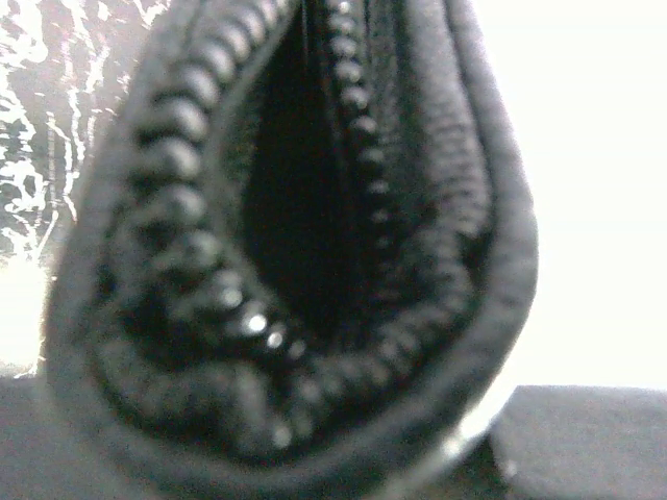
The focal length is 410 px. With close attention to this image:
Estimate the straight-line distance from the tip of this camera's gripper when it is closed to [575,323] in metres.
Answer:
0.762

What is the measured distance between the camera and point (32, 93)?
14.28 inches

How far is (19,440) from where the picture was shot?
0.100ft

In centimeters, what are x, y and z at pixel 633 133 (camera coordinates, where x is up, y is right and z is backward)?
(21.5, 53.3, -71.8)

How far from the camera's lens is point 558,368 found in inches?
29.93

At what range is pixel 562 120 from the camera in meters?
0.753

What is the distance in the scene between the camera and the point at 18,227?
1.165 ft

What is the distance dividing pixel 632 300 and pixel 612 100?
1.193 ft

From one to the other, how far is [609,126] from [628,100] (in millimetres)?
53

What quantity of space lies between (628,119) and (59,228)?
88.7 centimetres

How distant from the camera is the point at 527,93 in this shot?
76.9cm

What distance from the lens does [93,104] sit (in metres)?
0.416

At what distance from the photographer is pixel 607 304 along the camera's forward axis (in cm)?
73.6

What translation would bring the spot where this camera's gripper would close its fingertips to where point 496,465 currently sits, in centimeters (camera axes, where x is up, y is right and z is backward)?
(0.3, 1.4, 11.9)

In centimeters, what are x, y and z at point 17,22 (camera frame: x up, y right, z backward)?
(20.1, -27.5, -35.0)

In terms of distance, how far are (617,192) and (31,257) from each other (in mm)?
874

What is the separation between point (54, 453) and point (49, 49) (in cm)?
47.0

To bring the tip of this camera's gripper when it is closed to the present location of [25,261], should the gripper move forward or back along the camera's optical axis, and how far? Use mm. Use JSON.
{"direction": "forward", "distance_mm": 213}

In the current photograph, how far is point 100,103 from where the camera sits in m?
0.424

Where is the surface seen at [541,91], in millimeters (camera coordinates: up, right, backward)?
(308, 391, -763)

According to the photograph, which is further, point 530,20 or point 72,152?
point 530,20

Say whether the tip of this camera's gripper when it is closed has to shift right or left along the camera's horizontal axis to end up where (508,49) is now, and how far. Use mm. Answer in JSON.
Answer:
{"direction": "right", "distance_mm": 298}

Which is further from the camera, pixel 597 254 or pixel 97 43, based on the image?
pixel 597 254

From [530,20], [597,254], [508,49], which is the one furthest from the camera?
[597,254]

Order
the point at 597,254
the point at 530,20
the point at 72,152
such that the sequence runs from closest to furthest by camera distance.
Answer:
the point at 72,152 < the point at 530,20 < the point at 597,254

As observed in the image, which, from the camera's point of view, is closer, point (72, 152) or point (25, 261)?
point (25, 261)

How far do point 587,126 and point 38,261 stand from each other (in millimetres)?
862
